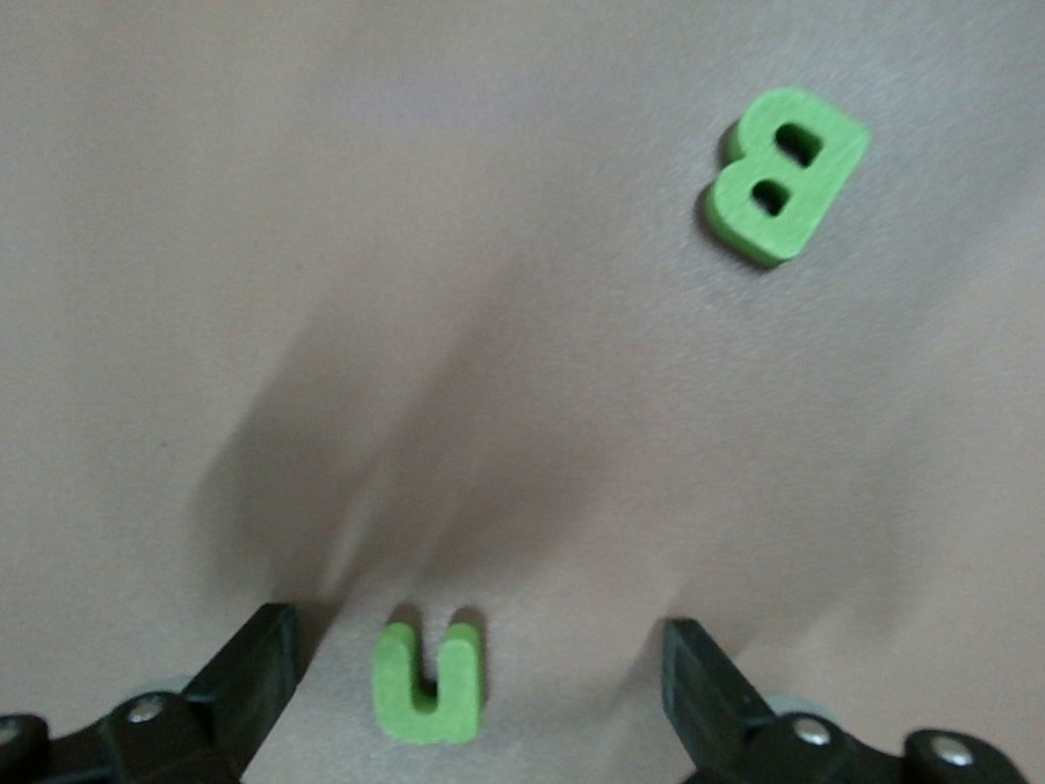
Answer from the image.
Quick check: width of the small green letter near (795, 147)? Something like 2.4 centimeters.
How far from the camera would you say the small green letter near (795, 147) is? It's about 13.1 centimeters away.
